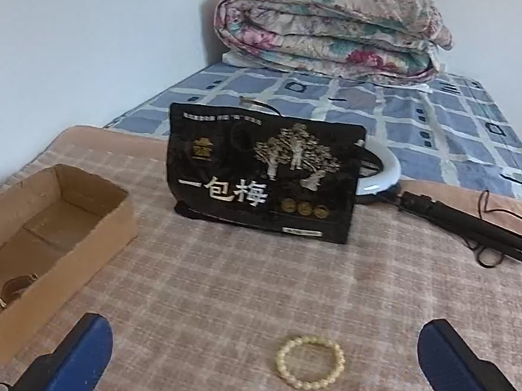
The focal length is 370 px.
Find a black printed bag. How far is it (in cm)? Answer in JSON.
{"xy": [265, 179], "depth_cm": 43.6}
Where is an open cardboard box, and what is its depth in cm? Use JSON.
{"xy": [111, 233], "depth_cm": 39.5}
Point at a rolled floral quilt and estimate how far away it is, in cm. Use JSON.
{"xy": [331, 31], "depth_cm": 102.4}
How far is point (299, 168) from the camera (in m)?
0.42
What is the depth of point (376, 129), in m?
0.79
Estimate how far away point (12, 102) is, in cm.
52.3
